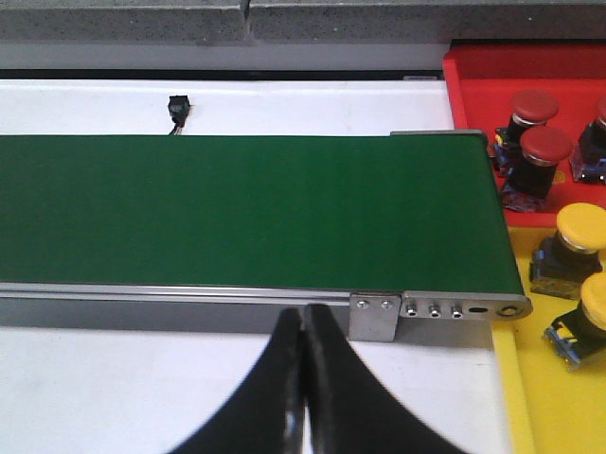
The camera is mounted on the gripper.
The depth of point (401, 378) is 332 mm.
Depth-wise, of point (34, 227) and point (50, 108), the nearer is point (34, 227).
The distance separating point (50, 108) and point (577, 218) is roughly 548 mm.
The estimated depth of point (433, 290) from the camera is 295 mm.
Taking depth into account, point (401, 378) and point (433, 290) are 79 mm apart.
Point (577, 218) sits 311 mm from the camera.
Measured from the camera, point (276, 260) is 317 mm away.
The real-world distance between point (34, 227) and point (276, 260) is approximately 183 mm.
